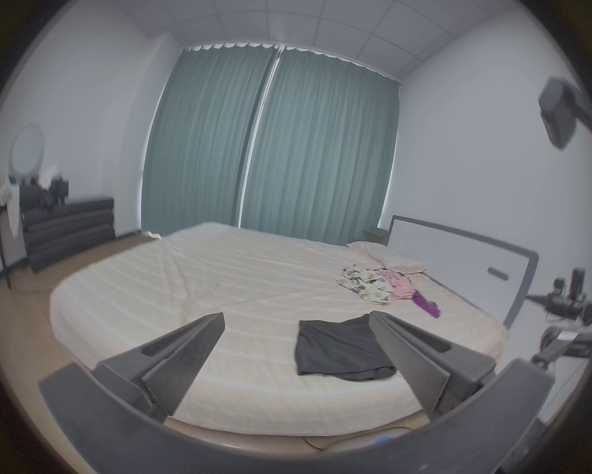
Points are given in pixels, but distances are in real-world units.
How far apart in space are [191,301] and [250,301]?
0.20 m

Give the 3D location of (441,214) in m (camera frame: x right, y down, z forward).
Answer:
(1.222, -0.183, 1.036)

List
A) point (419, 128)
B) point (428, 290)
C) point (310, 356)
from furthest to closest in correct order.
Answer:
point (419, 128)
point (428, 290)
point (310, 356)

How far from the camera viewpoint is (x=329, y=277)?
2.827 feet

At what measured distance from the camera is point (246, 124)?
63.57 inches

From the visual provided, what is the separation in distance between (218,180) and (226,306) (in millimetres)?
1729

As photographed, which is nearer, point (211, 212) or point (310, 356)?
point (310, 356)

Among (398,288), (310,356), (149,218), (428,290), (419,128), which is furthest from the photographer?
(149,218)

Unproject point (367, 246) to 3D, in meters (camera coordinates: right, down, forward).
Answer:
(0.712, 0.091, 1.510)

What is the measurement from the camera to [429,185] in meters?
1.21

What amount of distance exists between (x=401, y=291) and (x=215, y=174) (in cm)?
211.5

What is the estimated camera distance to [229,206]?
1.86 meters

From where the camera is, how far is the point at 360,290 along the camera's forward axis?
2.371ft

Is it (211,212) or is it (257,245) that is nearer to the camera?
(257,245)

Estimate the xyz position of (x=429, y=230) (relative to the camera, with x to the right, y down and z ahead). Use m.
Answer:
(1.179, -0.052, 1.150)

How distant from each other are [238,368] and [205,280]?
40.1 cm

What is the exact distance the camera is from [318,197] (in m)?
1.90

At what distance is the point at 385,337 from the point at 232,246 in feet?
3.51

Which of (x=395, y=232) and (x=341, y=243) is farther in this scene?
(x=341, y=243)

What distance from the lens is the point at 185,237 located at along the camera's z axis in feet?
3.26

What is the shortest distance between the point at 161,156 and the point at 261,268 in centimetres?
216.4

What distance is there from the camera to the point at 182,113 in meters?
1.47

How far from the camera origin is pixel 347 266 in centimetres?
108.8
